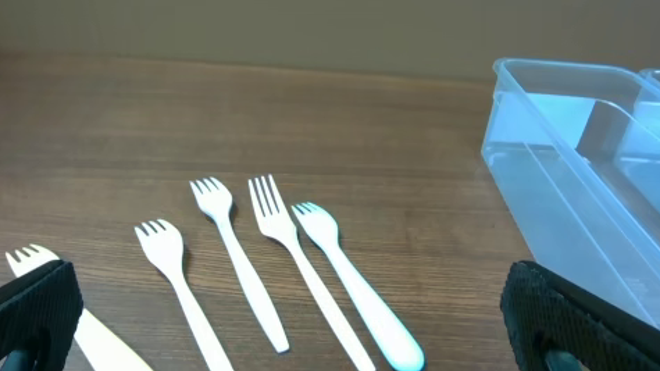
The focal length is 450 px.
State the lateral offset of the white fork at column 277, row 227 with respect to the gripper tips. Give it in centimeters. Use signs: + is right.
Answer:
-1.4
After going 42 centimetres forward, am I still short of the white fork at column 277, row 227?
Answer:
no
